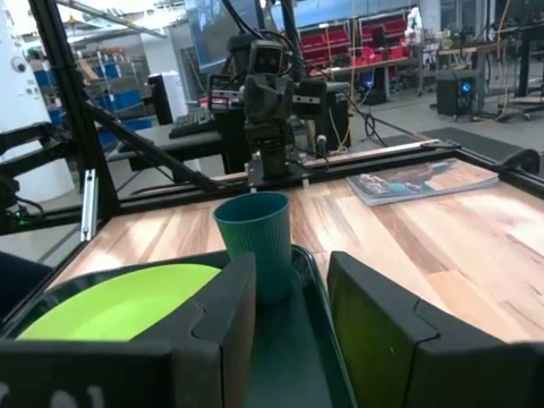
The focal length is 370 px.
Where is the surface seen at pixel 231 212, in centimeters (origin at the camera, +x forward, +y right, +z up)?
(43.0, -4.8, -1.0)

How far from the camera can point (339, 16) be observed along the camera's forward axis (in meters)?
4.45

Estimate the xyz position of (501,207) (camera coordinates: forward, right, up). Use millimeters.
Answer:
(536, 329, -6)

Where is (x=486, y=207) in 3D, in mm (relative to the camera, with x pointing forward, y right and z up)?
(543, 312, -6)

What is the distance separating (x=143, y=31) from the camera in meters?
4.28

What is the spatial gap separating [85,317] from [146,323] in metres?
0.09

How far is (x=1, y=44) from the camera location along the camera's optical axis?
3.64 meters

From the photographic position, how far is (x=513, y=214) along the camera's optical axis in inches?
20.00

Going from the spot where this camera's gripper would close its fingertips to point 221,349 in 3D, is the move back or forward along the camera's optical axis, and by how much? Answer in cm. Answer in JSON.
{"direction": "back", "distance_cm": 5.3}

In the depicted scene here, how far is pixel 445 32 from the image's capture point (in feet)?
14.63

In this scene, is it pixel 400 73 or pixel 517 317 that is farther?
pixel 400 73

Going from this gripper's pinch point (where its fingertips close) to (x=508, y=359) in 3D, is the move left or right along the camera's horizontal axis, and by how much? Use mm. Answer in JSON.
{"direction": "right", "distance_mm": 19}

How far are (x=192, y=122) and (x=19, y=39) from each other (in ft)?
12.25

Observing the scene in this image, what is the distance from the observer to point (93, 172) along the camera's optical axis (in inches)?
30.48

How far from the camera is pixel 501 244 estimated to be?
0.45 metres

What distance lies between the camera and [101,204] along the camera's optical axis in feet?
2.63

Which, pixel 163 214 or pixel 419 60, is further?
pixel 419 60

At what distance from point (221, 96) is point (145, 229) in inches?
12.01

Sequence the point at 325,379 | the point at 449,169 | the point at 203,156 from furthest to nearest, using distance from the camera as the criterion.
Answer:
1. the point at 203,156
2. the point at 449,169
3. the point at 325,379

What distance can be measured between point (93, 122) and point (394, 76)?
4734 millimetres

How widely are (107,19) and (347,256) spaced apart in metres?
5.06

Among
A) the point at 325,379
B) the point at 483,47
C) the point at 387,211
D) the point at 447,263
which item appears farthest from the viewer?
the point at 483,47

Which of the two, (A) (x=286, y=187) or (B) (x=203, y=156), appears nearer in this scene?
(A) (x=286, y=187)

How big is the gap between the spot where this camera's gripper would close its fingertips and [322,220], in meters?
0.49

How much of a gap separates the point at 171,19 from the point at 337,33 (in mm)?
2005

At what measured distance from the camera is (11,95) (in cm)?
372.6

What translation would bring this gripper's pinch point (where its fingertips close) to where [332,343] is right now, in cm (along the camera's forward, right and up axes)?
(22.4, 4.9, -10.8)
